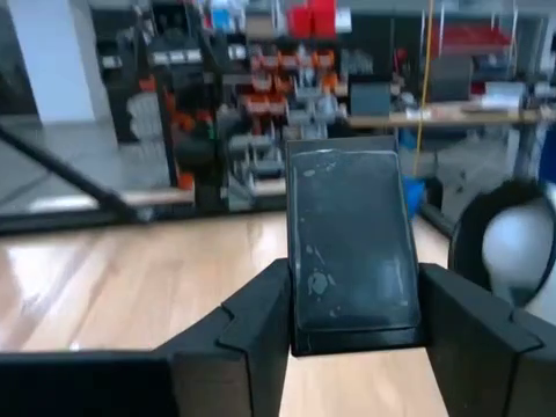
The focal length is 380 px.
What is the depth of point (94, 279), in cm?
49.1
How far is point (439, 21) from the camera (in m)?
4.367
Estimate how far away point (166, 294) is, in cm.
45.8
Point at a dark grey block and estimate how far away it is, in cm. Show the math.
Location: (350, 244)
Opposite edges: (342, 138), (358, 351)
Apparent size = √((358 - 342)² + (351 - 138)²) = 214 px
Actual size ≈ 5.8 cm
Distance from the camera = focal length × actual size / apparent size = 380 × 5.8 / 214 = 10.3 cm
